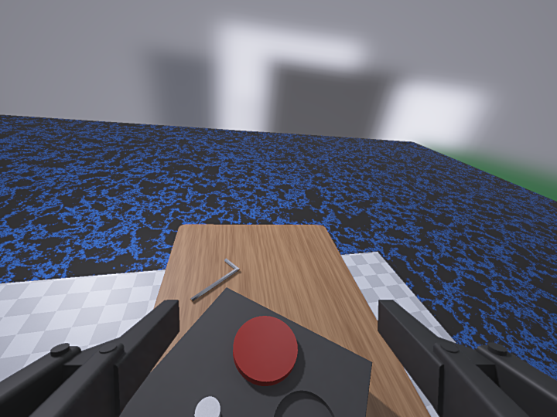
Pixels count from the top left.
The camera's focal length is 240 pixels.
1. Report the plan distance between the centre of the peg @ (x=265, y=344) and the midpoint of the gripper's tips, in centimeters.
3
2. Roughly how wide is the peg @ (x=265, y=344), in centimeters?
5
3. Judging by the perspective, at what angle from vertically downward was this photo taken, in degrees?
59
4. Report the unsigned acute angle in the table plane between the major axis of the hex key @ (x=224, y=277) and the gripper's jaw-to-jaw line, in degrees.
50
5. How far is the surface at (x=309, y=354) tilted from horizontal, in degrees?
0
